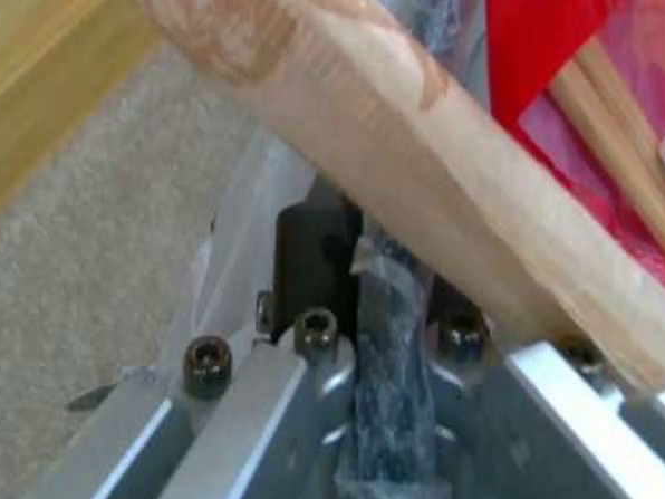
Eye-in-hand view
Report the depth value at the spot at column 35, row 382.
45.4 cm
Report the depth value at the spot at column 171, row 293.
50.4 cm
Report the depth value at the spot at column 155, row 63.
62.0 cm
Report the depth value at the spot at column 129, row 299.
49.6 cm
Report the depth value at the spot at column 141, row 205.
54.0 cm
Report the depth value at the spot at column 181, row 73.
62.7 cm
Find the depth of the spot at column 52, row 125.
53.2 cm
